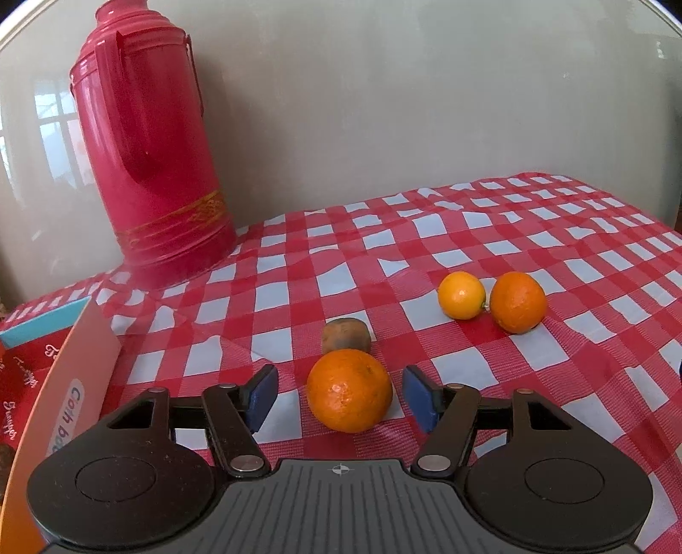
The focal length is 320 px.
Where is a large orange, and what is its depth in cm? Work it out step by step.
Pixel: (349, 389)
Edges: (306, 390), (392, 390)
Apparent size = 392 - 306 = 86 px
Actual size: about 3.9 cm
Depth = focal length * actual size / apparent size = 320 * 3.9 / 86 = 14.5 cm
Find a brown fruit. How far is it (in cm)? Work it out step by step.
Pixel: (342, 333)
Edges: (322, 336), (370, 335)
Apparent size = sqrt((370 - 322)^2 + (336 - 335)^2) = 48 px
Actual size: about 2.7 cm
Depth = focal length * actual size / apparent size = 320 * 2.7 / 48 = 18.0 cm
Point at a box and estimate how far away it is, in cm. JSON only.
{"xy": [76, 349], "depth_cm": 16.4}
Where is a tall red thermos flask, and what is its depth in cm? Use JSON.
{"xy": [136, 91], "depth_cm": 20.4}
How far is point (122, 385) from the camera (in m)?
0.197
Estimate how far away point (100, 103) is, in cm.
19.4
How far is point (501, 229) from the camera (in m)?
0.299
